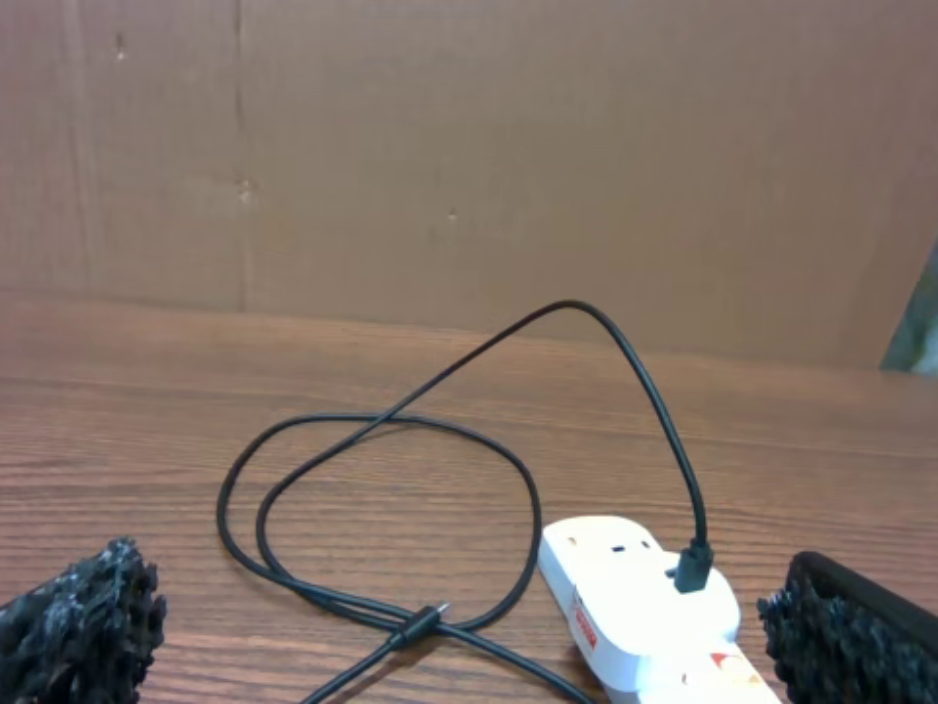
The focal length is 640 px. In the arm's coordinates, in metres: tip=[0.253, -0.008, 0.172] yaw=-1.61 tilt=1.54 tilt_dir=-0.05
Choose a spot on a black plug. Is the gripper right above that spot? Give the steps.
Black plug: at (698, 556)
Spot straight below the gripper: below the image
Offset right in the image: about 0.107 m
Offset up in the image: about 0.131 m
Image right, in the arm's axes = (cos(yaw), sin(yaw)) = (cos(-1.61), sin(-1.61)) = (-0.039, -0.999)
Image up, in the arm's axes = (-sin(yaw), cos(yaw)) = (0.999, -0.039)
Move = offset right * image right + offset up * image up = 0.107 * (-0.039, -0.999) + 0.131 * (0.999, -0.039) = (0.127, -0.112) m
Goal = tip + move = (0.253, -0.008) + (0.127, -0.112) = (0.380, -0.120) m
Length of the move = sqrt(0.127^2 + (-0.112)^2) = 0.169 m
Lined up (within 0.02 m)? 0.169 >= 0.02, so no
